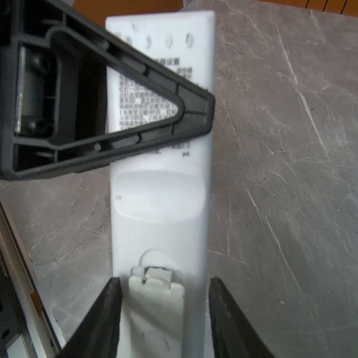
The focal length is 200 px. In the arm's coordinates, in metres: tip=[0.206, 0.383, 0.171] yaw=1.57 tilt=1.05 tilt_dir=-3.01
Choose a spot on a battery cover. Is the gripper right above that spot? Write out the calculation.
Battery cover: at (155, 297)
Spot straight below the gripper: (165, 287)
Error right in the image: about -0.004 m
Error up in the image: about -0.004 m
Image right, in the arm's axes = (cos(yaw), sin(yaw)) = (cos(1.57), sin(1.57)) = (0.001, 1.000)
Image up, in the arm's axes = (-sin(yaw), cos(yaw)) = (-1.000, 0.001)
Move = error right * image right + error up * image up = -0.004 * (0.001, 1.000) + (-0.004) * (-1.000, 0.001) = (0.004, -0.004) m
New position = tip + move = (0.206, 0.383) + (0.004, -0.004) = (0.210, 0.379) m
Distance to move = sqrt(0.004^2 + (-0.004)^2) = 0.006 m
Lined up (within 0.02 m)? 0.006 < 0.02, so yes
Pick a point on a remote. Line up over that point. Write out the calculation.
Remote: at (160, 198)
Spot straight below the gripper: (165, 287)
Error right in the image: about 0.003 m
Error up in the image: about 0.032 m
Image right, in the arm's axes = (cos(yaw), sin(yaw)) = (cos(1.57), sin(1.57)) = (0.001, 1.000)
Image up, in the arm's axes = (-sin(yaw), cos(yaw)) = (-1.000, 0.001)
Move = error right * image right + error up * image up = 0.003 * (0.001, 1.000) + 0.032 * (-1.000, 0.001) = (-0.032, 0.003) m
New position = tip + move = (0.206, 0.383) + (-0.032, 0.003) = (0.174, 0.386) m
Distance to move = sqrt((-0.032)^2 + 0.003^2) = 0.032 m
Lined up to begin with (within 0.02 m)? 0.032 >= 0.02, so no
